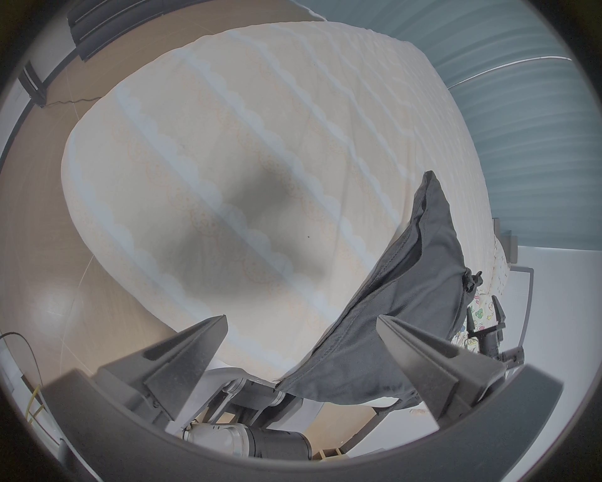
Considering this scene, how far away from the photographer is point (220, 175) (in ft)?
0.39

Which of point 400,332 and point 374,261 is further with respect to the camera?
point 374,261

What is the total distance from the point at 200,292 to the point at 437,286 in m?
0.39

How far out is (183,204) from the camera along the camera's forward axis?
108mm

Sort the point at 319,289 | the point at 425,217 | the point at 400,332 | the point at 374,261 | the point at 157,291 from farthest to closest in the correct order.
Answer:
the point at 425,217
the point at 374,261
the point at 319,289
the point at 157,291
the point at 400,332

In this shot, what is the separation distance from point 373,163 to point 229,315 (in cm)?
23.0

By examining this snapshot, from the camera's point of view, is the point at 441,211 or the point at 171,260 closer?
the point at 171,260

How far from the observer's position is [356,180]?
0.17 meters

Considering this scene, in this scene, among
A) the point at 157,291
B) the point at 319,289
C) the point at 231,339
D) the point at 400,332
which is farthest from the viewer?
the point at 319,289

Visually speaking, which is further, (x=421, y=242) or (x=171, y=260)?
(x=421, y=242)

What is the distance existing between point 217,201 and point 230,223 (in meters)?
0.02

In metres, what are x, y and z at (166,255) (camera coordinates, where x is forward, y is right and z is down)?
(0.104, -0.102, 0.012)

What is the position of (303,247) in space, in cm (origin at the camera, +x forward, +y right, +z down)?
(15.0, 0.4, 0.6)

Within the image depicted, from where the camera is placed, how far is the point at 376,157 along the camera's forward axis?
7.30 inches

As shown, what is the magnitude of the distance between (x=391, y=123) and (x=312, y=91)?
0.14 m

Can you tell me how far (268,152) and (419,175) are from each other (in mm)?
255

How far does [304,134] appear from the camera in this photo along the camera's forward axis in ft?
0.49

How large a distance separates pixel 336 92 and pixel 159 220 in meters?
0.24

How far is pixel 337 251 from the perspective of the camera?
0.543 ft

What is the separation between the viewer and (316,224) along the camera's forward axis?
0.508 feet

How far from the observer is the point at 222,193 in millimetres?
120

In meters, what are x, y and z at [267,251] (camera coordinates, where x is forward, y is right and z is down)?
(0.136, -0.028, 0.009)

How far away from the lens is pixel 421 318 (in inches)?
9.53
